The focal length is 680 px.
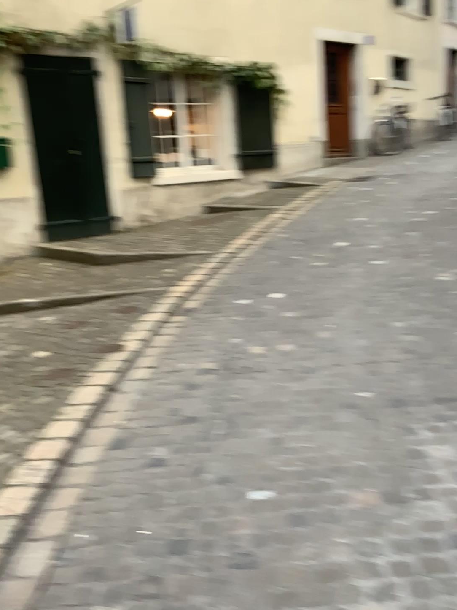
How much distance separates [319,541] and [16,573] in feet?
3.30

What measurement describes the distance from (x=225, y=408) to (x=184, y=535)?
1091mm

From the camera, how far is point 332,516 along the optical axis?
7.72ft

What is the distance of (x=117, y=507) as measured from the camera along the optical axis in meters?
2.59

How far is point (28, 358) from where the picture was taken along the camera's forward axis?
14.6 feet

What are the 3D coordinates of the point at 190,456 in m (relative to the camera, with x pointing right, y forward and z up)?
(-0.17, 2.94, -0.66)

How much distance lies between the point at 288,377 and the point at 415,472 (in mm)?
1216

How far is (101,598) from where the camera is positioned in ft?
6.78

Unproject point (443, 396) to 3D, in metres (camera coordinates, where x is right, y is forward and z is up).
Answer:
(1.02, 3.22, -0.43)

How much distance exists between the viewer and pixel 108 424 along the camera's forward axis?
3.35 meters

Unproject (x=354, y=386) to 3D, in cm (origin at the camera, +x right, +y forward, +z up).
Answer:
(65, 346, -42)

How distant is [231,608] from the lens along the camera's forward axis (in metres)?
1.96

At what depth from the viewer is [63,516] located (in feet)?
8.37

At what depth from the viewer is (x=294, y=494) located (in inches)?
99.4

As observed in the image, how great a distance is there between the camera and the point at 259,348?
13.8ft
